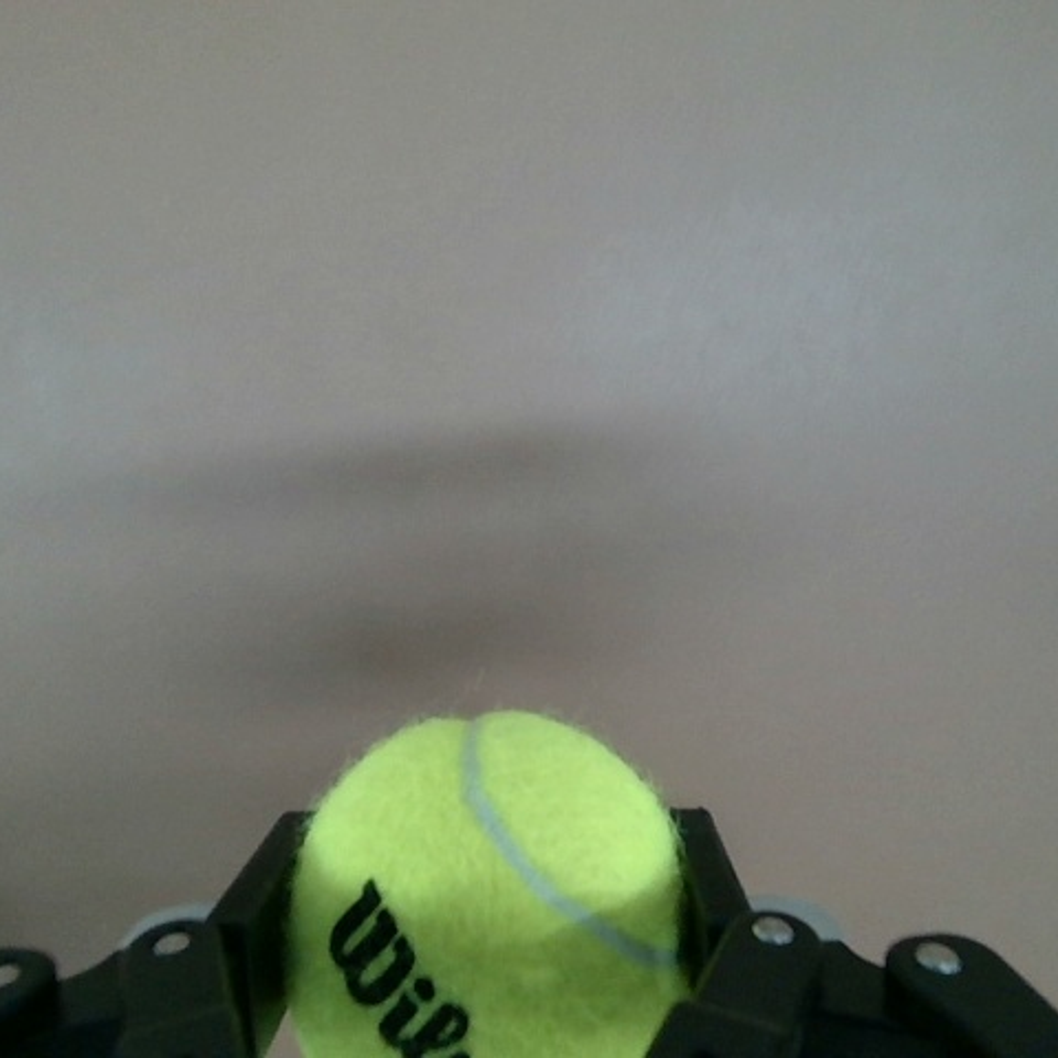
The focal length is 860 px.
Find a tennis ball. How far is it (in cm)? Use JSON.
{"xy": [486, 880], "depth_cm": 11.1}
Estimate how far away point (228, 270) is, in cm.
44.3
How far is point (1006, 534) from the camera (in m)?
0.438
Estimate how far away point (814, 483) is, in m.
0.441
